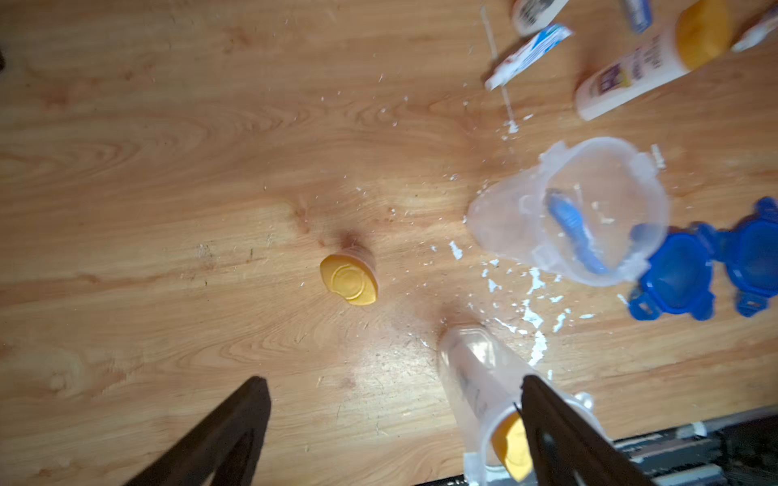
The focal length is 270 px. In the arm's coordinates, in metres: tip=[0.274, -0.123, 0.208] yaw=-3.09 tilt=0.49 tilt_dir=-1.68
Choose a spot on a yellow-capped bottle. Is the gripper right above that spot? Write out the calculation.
Yellow-capped bottle: at (347, 269)
Where the gripper would land: (378, 288)
Error right in the picture ~ -0.022 m
Error up in the picture ~ 0.031 m
Picture right, in the arm's axes = (cos(yaw), sin(yaw)) = (cos(-3.09), sin(-3.09)) = (-0.999, -0.052)
Picture up, in the arm's axes = (-sin(yaw), cos(yaw)) = (0.052, -0.999)
Move = error right * picture right + error up * picture up = -0.022 * (-0.999, -0.052) + 0.031 * (0.052, -0.999) = (0.024, -0.030) m
New position = tip + move = (0.274, -0.123) + (0.024, -0.030) = (0.298, -0.153) m
Length of the move = sqrt(0.024**2 + (-0.030)**2) = 0.038 m
Lined up (within 0.02 m)? 0.038 >= 0.02, so no
